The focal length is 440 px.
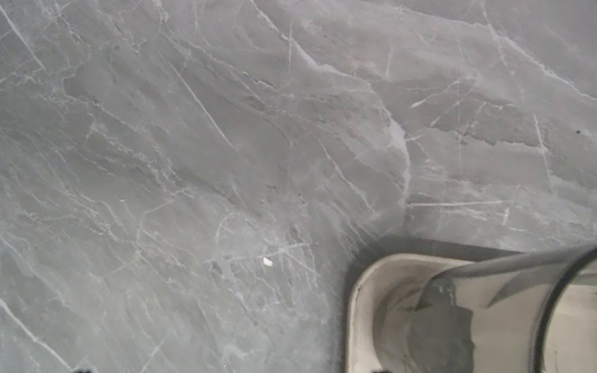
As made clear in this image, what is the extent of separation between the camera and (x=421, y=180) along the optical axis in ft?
0.970

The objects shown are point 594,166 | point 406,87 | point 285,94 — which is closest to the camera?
point 285,94

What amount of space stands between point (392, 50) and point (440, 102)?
46 mm

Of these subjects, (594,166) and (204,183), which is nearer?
(204,183)

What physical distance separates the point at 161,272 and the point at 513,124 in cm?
24.8

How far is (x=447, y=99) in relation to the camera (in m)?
0.310

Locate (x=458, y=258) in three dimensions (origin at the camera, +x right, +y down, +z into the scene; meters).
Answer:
(0.095, 0.040, 0.293)

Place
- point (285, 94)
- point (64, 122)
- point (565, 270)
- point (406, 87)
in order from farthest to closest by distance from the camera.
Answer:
point (406, 87) → point (285, 94) → point (64, 122) → point (565, 270)

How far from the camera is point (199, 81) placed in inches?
10.66

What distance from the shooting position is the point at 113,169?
0.250m

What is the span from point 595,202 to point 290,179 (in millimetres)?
204

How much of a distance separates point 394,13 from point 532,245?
0.549 feet

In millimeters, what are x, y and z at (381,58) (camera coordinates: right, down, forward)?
(54, -82, 304)

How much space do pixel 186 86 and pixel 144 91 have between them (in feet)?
0.087

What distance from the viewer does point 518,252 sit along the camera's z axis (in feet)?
0.995

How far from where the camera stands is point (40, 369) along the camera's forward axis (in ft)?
0.740

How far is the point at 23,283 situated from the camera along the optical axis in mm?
229

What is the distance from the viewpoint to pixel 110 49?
0.260 metres

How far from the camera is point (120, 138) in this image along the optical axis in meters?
0.253

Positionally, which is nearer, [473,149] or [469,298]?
[469,298]

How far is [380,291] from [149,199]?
0.144 metres

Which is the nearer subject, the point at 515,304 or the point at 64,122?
the point at 515,304

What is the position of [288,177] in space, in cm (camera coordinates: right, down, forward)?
(-0.9, -0.6, 27.5)
